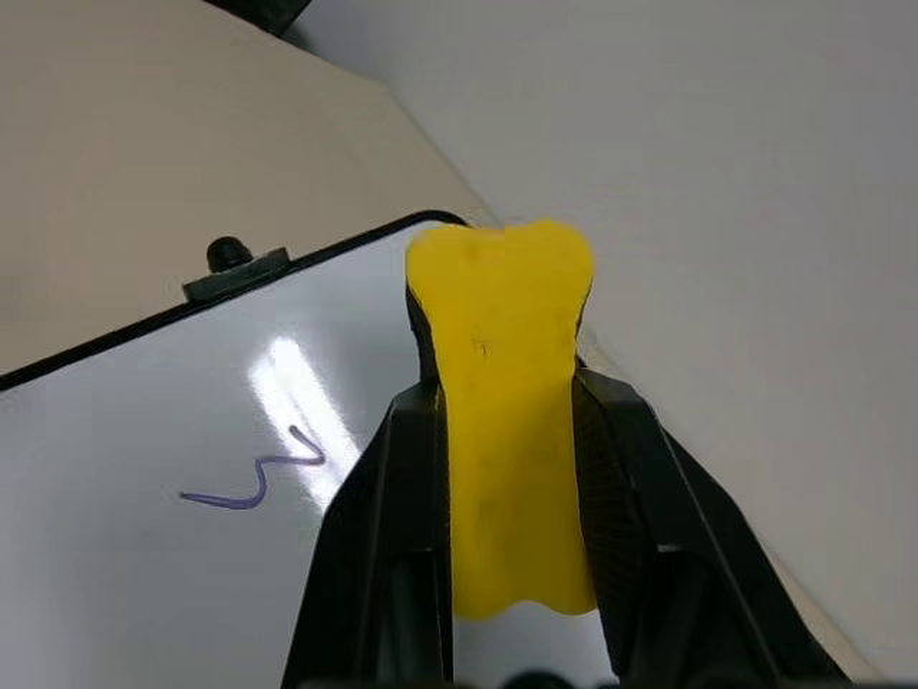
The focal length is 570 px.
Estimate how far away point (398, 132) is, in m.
0.578
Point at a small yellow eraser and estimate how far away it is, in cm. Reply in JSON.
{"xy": [498, 293], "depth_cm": 10.2}
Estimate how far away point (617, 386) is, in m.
0.088
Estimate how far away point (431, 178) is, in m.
0.546
